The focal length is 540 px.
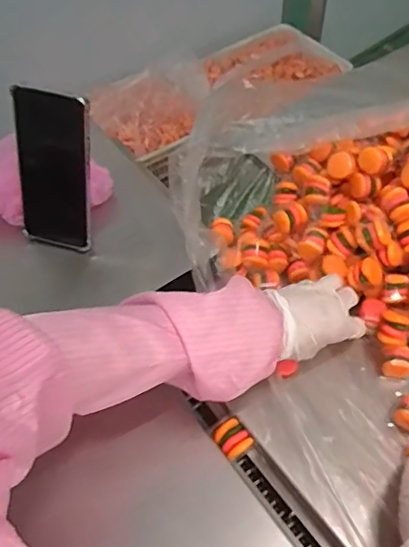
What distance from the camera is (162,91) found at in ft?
5.291

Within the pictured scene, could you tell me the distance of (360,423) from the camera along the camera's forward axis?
0.498 m

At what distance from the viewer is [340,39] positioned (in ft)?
7.446

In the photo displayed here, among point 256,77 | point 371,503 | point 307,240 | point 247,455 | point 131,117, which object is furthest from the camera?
point 256,77

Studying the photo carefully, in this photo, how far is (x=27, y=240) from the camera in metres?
0.627

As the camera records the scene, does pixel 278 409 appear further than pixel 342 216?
No

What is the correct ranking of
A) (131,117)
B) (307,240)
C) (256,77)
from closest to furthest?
(307,240) → (131,117) → (256,77)

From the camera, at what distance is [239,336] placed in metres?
0.440

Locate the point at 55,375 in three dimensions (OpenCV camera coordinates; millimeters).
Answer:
(-98, 68, 369)

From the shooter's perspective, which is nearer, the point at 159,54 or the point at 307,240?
the point at 307,240

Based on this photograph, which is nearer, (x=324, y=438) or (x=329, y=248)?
(x=324, y=438)

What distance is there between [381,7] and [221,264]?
207.6 centimetres

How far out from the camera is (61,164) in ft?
1.898

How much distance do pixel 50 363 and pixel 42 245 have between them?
285mm

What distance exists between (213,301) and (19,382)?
0.163 meters

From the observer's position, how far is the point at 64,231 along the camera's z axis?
0.611 meters

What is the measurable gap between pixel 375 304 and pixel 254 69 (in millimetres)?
1411

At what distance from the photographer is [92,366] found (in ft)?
1.304

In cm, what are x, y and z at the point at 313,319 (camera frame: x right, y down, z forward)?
(10.1, 4.3, 49.1)

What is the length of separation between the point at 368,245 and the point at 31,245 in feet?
1.226

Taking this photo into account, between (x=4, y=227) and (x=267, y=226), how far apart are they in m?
0.301

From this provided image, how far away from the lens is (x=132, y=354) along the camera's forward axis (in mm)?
411

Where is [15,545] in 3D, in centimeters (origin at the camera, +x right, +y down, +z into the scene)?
(-10.5, 15.2, 30.9)
